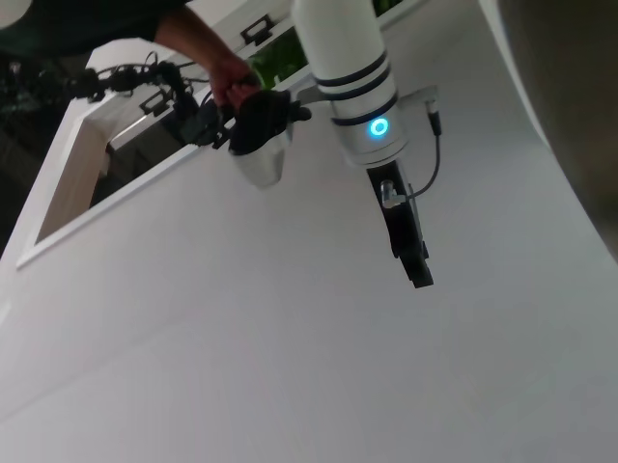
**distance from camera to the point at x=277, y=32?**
Estimated at 83.9 centimetres.

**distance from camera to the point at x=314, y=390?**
Estimated at 46.0 centimetres.

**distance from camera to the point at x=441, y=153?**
Estimated at 54.2 centimetres.

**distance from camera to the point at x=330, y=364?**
Estimated at 46.7 centimetres.

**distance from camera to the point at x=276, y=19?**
Estimated at 85.1 centimetres.

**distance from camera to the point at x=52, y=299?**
Estimated at 73.5 centimetres.

